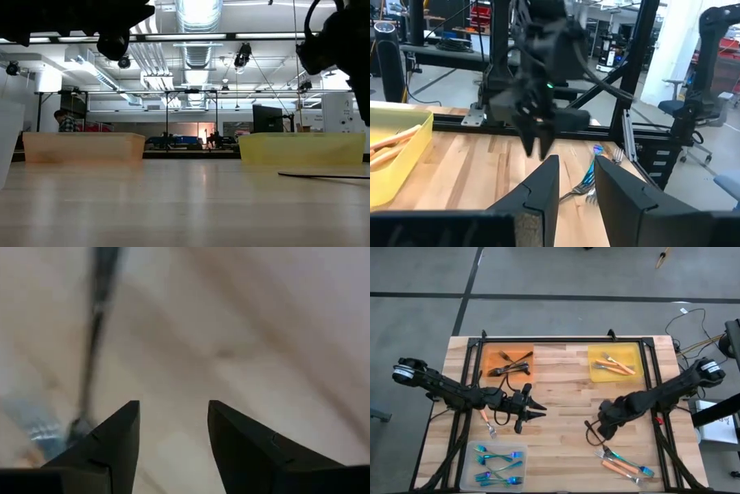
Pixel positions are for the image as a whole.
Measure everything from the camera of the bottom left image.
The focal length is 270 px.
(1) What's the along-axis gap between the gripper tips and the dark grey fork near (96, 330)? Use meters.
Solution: 0.075 meters or so.
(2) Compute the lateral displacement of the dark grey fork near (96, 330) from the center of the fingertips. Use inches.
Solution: It's 2.0 inches to the left.
